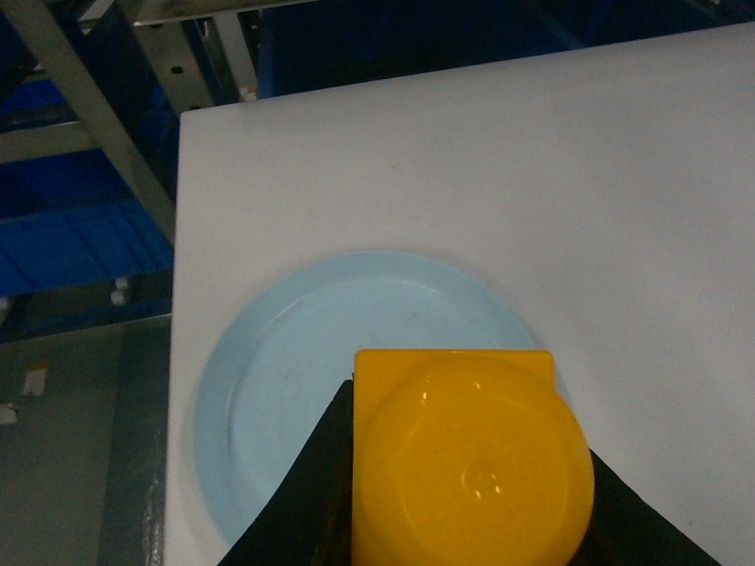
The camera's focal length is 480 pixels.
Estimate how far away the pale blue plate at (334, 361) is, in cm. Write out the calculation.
True size ≈ 17.7 cm
Endpoints: (194, 452), (468, 275)
Apparent size = √((468 - 194)² + (452 - 275)²) = 326 px
Distance from the camera = focal length × true size / apparent size = 480 × 17.7 / 326 = 26.1 cm
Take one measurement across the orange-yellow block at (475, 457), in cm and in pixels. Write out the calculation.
True size ≈ 3.4 cm
Endpoints: (353, 457), (591, 457)
Apparent size = 591 - 353 = 238 px
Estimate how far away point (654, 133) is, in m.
0.358
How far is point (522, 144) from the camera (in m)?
0.356
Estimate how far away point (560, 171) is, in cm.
34.0
